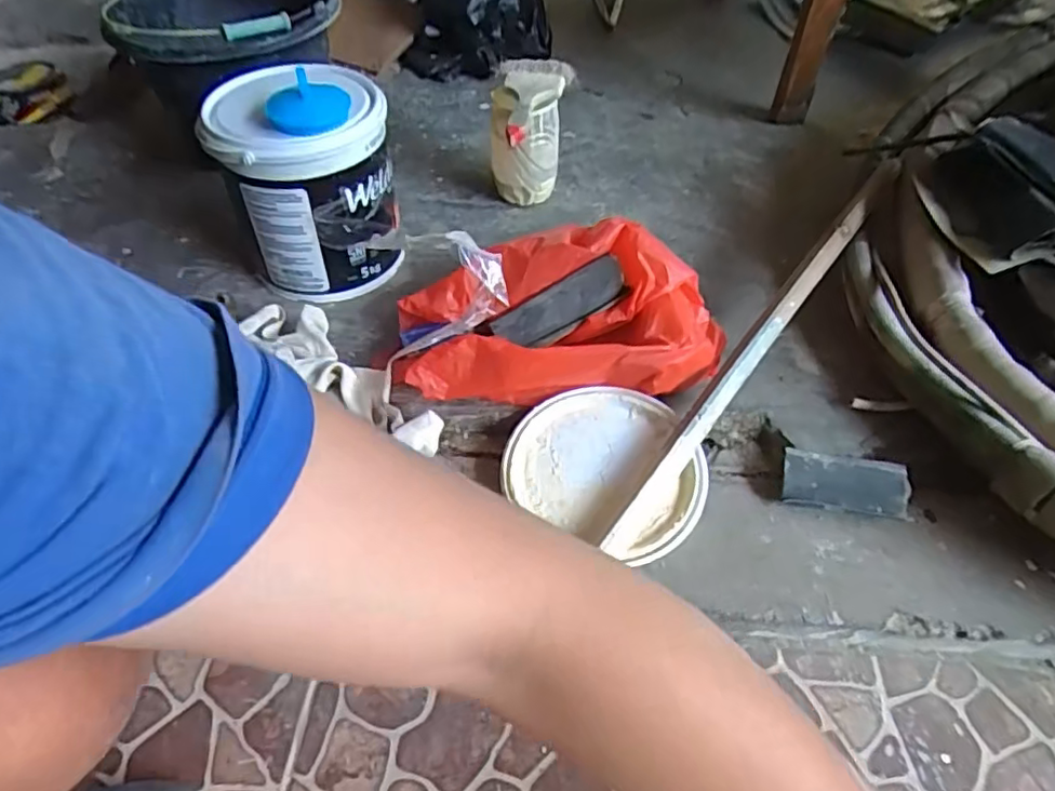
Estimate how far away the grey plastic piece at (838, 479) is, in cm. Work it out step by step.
Opposite edges: (783, 475), (911, 493)
Actual span ≈ 11.3 cm
Apparent span = sqrt((911 - 783)^2 + (493 - 475)^2) = 129 px
Focal length ≈ 660 px
Distance from the camera = focal length * actual span / apparent span = 660 * 11.3 / 129 = 57.8 cm
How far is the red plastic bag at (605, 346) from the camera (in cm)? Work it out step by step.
Opposite edges: (394, 368), (726, 341)
Actual span ≈ 32.7 cm
Apparent span = sqrt((726 - 394)^2 + (368 - 341)^2) = 333 px
Distance from the camera = focal length * actual span / apparent span = 660 * 32.7 / 333 = 64.8 cm
